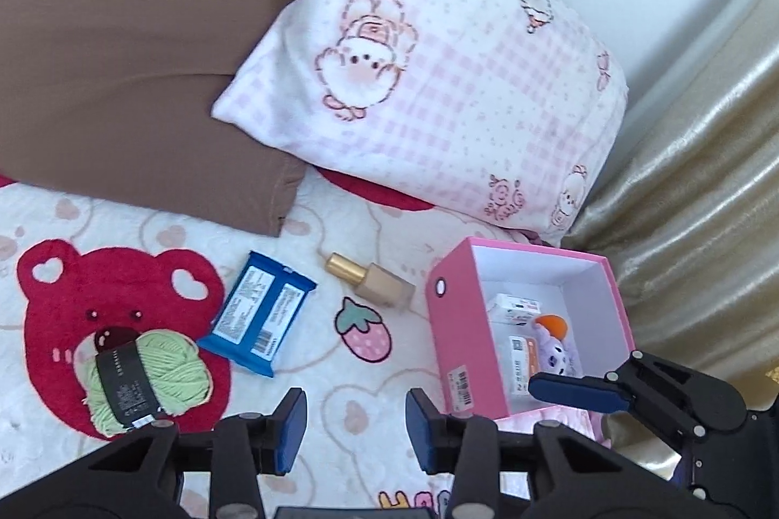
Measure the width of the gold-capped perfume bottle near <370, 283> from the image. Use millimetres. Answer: 43 millimetres
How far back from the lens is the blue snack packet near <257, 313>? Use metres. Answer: 0.414 metres
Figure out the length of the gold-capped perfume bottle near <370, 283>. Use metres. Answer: 0.113 metres
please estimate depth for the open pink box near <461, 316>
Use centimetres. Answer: 44.4 centimetres
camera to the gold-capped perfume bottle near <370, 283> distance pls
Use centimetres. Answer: 47.1 centimetres
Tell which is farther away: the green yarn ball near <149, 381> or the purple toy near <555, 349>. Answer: the purple toy
